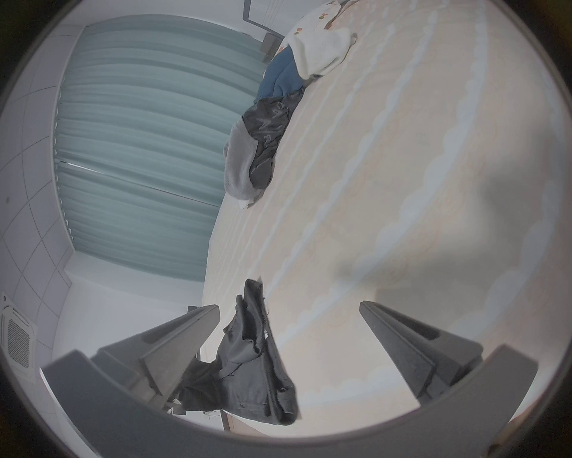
What is the depth value of the spot at pixel (273, 243) (inches)?
About 9.6 inches
What is the depth value of the spot at pixel (310, 282) (inches)?
About 6.0 inches
What is the depth value of the spot at pixel (214, 135) (inches)?
About 48.1 inches
What is the depth value of the spot at pixel (205, 325) (inches)?
About 2.9 inches
What is the depth value of the spot at pixel (350, 343) (inches)?
About 3.8 inches
What is the depth value of the spot at pixel (382, 301) (inches)?
About 3.5 inches
Tell me the distance between the camera and the spot at pixel (234, 250). Answer in inches.
About 18.6 inches
Now find how far the spot at pixel (205, 325) is from the spot at pixel (382, 301). Answer in inches.
About 4.4 inches
